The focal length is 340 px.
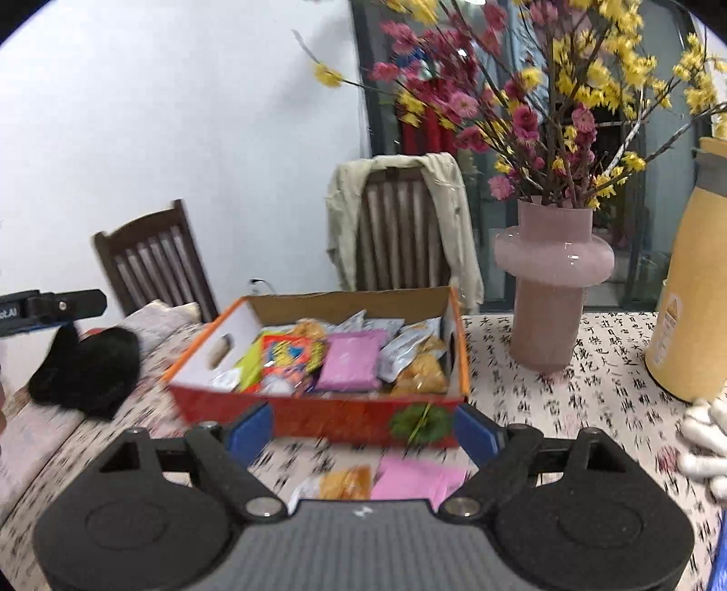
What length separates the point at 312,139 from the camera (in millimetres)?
1548

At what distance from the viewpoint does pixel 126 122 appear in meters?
0.73

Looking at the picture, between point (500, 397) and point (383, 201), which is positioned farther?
point (383, 201)

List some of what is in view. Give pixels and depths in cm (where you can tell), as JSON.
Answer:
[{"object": "orange cardboard box", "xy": [336, 418], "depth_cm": 30.1}, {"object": "yellow flask", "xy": [691, 296]}, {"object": "yellow snack packet", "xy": [343, 484], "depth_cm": 25.0}, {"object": "black cloth", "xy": [87, 368], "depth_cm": 41.6}, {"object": "red-orange packet", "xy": [291, 353], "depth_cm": 41.7}, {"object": "pink packet", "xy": [350, 362], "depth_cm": 39.2}]

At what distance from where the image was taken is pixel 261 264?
5.496ft

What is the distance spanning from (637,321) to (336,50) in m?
1.79

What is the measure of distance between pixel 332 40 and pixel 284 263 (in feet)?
4.30

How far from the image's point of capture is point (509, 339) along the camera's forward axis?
0.45 m

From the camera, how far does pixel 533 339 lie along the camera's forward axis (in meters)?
0.37

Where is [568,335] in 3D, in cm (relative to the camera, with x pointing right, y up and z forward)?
(24.2, -0.8, 35.3)

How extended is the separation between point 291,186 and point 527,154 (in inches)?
62.78

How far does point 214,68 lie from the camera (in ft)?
3.59

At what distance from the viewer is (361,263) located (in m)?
1.29

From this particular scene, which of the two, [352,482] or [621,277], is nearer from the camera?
[352,482]

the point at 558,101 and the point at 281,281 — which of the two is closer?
the point at 558,101

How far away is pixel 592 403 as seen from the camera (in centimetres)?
31.6

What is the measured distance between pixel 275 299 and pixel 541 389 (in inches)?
15.75

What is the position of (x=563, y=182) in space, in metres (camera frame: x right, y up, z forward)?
(0.207, 0.152, 0.286)
